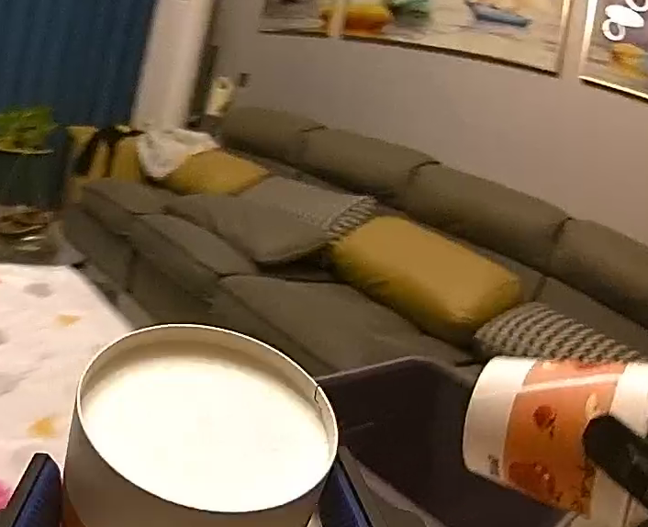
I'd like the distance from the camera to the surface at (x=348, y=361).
~4.5 feet

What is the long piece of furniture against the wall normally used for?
It is normally used for sitting or lounging on.

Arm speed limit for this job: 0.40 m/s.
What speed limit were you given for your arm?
0.40 m/s

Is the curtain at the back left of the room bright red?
No, it's blue.

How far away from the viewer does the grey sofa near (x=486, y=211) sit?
~6.3 feet

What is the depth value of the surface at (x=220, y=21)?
~11.0 feet

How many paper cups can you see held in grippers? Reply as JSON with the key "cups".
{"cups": 2}

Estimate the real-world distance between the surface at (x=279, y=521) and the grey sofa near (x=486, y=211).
~6.4 feet

